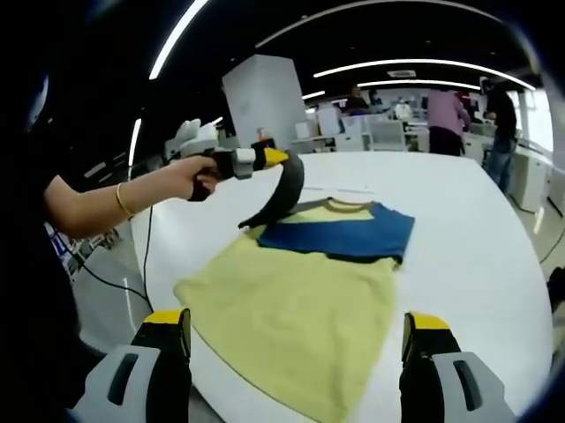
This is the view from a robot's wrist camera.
**Question:** From where this photo was taken, how far away is point 394,355? Answer in a sentence.
**Answer:** I'd estimate 143 millimetres.

**Question:** Which has the larger distance to the camera, point 209,322 or point 438,195? Answer in a sentence.
**Answer:** Point 438,195, it's more distant.

**Question:** the depth at point 202,199? Answer in a sentence.
**Answer:** I'd estimate 278 millimetres.

